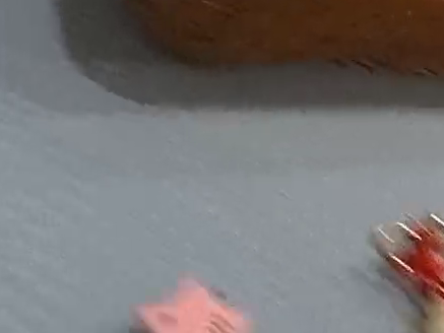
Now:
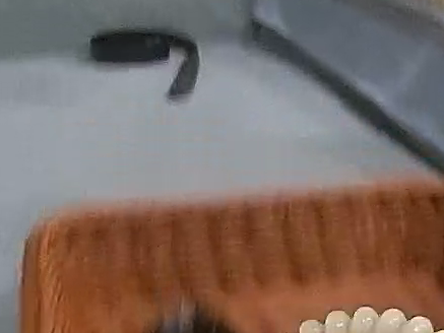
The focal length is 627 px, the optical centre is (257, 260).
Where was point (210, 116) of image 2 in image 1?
out of view
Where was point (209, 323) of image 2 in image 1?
out of view
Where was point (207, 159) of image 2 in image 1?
out of view
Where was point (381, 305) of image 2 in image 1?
out of view
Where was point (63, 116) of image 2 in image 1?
out of view
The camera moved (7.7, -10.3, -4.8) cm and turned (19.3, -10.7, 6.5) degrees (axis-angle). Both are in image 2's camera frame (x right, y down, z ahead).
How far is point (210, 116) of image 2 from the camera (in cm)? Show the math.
In image 1: out of view, so can't triangulate
Depth ≈ 73.6 cm
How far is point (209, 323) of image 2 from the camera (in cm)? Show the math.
In image 1: out of view, so can't triangulate
Depth ≈ 30.0 cm
